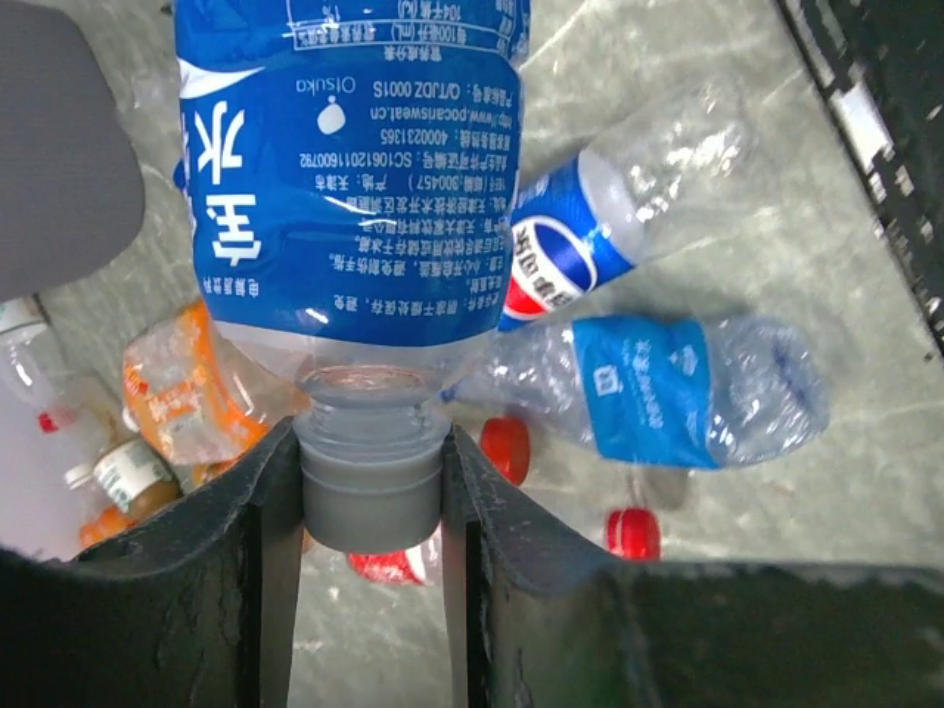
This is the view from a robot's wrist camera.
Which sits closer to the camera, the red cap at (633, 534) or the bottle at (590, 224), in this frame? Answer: bottle
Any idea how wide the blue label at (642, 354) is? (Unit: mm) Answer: 57
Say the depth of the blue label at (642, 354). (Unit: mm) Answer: 289
